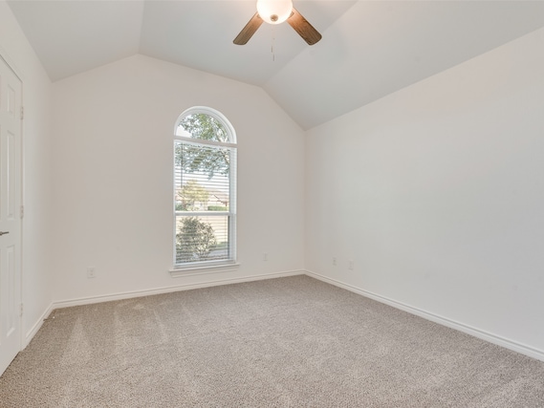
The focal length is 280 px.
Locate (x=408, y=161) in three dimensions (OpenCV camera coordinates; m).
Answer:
(1.47, -0.45, 3.05)

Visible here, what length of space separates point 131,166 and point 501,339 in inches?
157

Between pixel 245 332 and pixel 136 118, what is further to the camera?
pixel 136 118

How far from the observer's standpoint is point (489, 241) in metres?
2.39

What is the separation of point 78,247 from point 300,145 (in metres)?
3.34

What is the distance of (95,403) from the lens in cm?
157

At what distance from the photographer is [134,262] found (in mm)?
3384

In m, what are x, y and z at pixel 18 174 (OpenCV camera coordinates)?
(-1.88, -0.22, 2.07)

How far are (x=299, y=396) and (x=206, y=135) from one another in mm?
3277

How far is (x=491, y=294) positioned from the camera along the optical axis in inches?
93.4

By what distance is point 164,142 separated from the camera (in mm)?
3547

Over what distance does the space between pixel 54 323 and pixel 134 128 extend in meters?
2.19

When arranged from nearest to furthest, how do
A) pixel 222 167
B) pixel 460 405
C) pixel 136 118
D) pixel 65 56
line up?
pixel 460 405 < pixel 65 56 < pixel 136 118 < pixel 222 167

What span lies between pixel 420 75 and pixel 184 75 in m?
2.80

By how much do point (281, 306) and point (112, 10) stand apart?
3.23 m

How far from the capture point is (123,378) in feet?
5.92

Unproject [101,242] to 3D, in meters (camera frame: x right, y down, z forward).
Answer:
(-1.95, 0.44, 3.21)

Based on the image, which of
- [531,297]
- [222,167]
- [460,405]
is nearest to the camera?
[460,405]

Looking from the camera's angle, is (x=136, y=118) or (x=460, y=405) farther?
(x=136, y=118)

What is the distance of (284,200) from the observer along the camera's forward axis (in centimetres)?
445

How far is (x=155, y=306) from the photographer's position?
3102mm

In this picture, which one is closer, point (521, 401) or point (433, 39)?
point (521, 401)

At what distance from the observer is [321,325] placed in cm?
266
